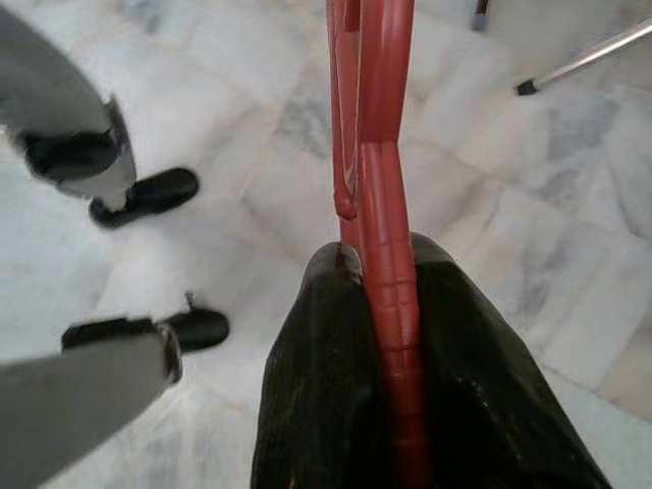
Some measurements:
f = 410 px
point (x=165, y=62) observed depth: 30.9 in
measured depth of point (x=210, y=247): 28.5 in
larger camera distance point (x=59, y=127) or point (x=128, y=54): point (x=128, y=54)
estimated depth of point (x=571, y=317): 29.7 in
